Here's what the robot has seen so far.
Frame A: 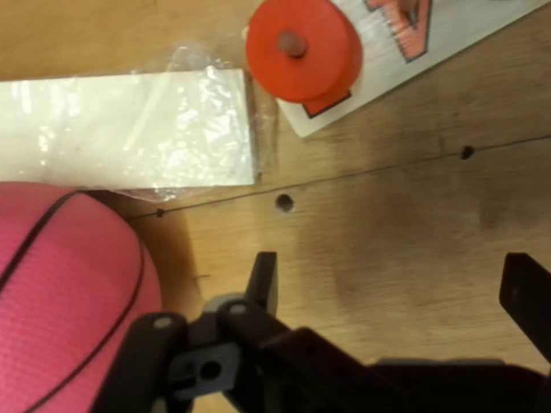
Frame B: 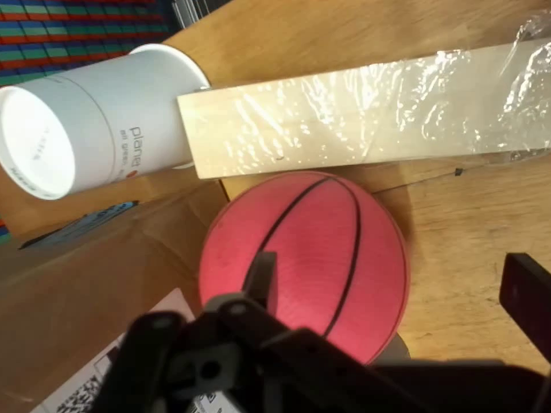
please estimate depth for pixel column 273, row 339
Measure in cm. 9.7 centimeters.
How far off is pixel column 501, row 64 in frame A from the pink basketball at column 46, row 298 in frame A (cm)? 19.8 centimeters.
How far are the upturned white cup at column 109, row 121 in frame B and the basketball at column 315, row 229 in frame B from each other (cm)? 12.3 centimeters.
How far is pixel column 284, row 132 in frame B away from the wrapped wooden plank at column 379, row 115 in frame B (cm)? 5.6 centimeters.
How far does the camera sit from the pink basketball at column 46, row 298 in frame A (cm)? 15.4 centimeters.
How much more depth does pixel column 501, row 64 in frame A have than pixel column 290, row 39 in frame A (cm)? 3.9 centimeters.
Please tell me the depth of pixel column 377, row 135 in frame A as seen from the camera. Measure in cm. 19.1 centimeters.
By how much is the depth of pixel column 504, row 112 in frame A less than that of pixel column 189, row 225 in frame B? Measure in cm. 10.6 centimeters.
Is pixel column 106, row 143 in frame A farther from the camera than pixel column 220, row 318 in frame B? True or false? True.
